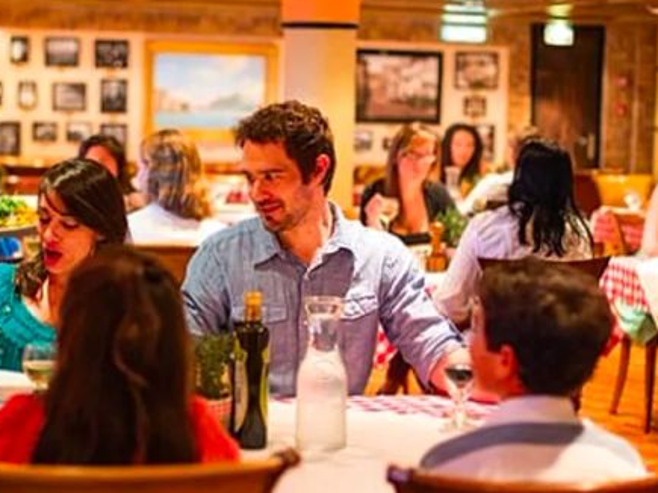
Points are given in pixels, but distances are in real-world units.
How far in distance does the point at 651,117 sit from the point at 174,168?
1207cm

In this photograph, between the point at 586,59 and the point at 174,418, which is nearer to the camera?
the point at 174,418

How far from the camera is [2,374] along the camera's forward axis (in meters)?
3.39

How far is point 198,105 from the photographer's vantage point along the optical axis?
1795 cm

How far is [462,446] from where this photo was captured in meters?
2.51

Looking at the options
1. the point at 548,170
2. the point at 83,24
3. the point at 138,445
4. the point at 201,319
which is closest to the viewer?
the point at 138,445

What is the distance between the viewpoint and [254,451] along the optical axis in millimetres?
3060

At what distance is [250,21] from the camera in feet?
60.0

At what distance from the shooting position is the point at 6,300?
3.72 metres

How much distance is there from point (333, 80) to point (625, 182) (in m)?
7.50

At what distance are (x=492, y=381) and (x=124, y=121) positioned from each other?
1549 cm

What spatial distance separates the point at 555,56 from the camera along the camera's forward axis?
19.6 m

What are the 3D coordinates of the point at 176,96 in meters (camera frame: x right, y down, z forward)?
(-1.68, -1.66, 17.97)

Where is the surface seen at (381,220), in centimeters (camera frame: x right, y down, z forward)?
(27, -14, 849)

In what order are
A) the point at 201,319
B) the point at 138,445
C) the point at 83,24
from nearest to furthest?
the point at 138,445 < the point at 201,319 < the point at 83,24

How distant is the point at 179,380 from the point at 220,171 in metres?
15.6

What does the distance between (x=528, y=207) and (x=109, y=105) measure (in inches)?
463

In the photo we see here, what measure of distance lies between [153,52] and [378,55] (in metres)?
2.66

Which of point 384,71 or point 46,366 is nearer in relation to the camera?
point 46,366

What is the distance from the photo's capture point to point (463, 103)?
19.2m

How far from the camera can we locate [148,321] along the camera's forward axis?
2350 mm

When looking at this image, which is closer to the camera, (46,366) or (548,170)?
(46,366)

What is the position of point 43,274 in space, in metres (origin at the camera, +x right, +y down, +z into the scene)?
(-0.66, 0.06, 3.76)
